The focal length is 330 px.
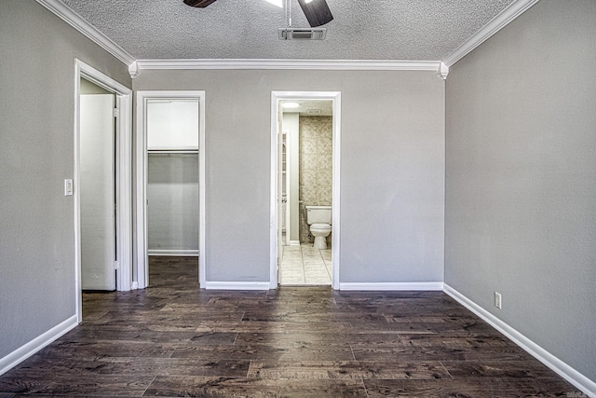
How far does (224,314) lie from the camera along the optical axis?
9.62ft

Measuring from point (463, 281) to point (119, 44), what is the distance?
3.99 meters

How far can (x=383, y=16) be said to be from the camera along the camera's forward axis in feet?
8.45

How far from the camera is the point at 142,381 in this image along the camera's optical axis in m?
1.93

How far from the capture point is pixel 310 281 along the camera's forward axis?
3.94 metres

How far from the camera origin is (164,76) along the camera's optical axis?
358cm

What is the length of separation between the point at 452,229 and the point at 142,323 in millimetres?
3057

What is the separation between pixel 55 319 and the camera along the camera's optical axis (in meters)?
2.45

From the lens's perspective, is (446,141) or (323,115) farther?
(323,115)

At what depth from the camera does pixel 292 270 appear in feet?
14.6

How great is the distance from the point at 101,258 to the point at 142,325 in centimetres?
122

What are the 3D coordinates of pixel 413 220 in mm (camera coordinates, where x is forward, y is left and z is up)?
(3607, -1265, -234)

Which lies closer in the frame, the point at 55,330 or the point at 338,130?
the point at 55,330

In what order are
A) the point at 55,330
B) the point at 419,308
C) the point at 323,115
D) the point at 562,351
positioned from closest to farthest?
1. the point at 562,351
2. the point at 55,330
3. the point at 419,308
4. the point at 323,115

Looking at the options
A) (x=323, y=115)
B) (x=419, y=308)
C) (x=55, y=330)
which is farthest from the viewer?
(x=323, y=115)

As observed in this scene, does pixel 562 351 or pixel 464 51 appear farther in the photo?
pixel 464 51

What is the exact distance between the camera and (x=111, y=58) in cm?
319

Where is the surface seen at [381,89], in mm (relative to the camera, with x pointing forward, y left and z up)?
(3588, -905, 1183)

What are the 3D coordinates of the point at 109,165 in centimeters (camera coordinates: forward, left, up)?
(344, 196, 35)

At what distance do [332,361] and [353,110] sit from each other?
8.23 ft

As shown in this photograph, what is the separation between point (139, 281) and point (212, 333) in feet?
5.11

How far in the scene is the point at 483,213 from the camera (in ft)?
9.39

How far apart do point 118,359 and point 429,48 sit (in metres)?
3.64
